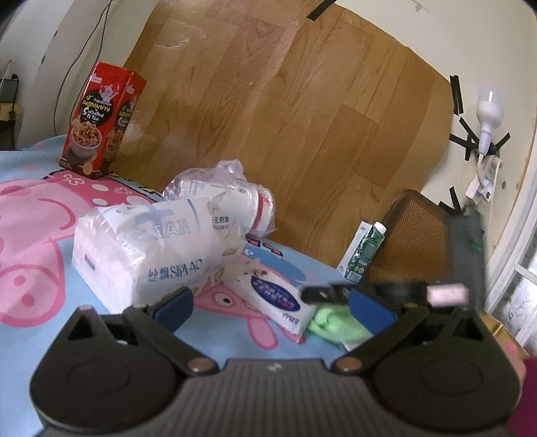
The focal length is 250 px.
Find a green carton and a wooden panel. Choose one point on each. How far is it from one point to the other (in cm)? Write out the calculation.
Green carton: pixel (364, 252), depth: about 47.8 cm
Wooden panel: pixel (302, 118), depth: about 46.3 cm
Difference across the image: about 29.5 cm
Depth difference = 47.8 - 46.3 = 1.5 cm
Distance = sqrt(difference across the image^2 + depth difference^2) = sqrt(29.5^2 + 1.5^2) = 29.5 cm
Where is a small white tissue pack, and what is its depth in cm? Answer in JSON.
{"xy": [279, 299], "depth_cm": 25.1}
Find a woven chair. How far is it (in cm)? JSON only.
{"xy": [420, 236], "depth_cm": 52.3}
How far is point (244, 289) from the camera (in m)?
0.26
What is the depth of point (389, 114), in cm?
44.8
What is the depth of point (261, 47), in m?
0.41
